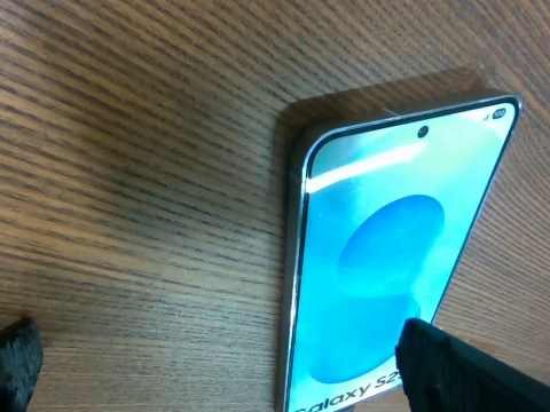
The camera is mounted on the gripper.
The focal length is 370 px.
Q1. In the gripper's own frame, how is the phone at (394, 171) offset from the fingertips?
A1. 0.048 metres to the right, then 0.036 metres up, then 0.025 metres forward.

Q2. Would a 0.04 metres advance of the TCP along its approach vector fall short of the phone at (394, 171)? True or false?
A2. False.

